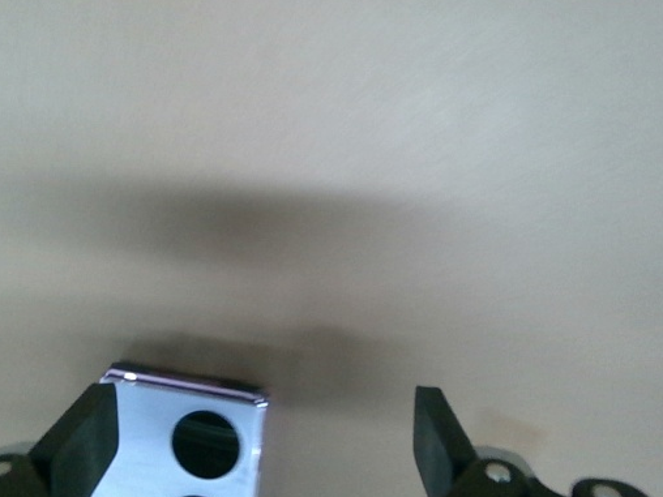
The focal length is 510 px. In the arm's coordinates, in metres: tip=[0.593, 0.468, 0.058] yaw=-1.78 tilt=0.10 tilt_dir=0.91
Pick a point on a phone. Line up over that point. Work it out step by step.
Phone: pixel (183, 453)
Going straight down, the gripper lands at: (291, 336)
Error right in the picture: about -0.046 m
Error up in the picture: about -0.045 m
Picture right, in the arm's axes = (cos(yaw), sin(yaw)) = (cos(-1.78), sin(-1.78)) = (-0.208, -0.978)
Picture up, in the arm's axes = (-sin(yaw), cos(yaw)) = (0.978, -0.208)
Move = error right * picture right + error up * picture up = -0.046 * (-0.208, -0.978) + (-0.045) * (0.978, -0.208) = (-0.034, 0.054) m
Goal = tip + move = (0.593, 0.468) + (-0.034, 0.054) = (0.559, 0.522) m
Length of the move = sqrt((-0.034)^2 + 0.054^2) = 0.064 m
Already lined up (within 0.02 m)? 0.064 >= 0.02, so no
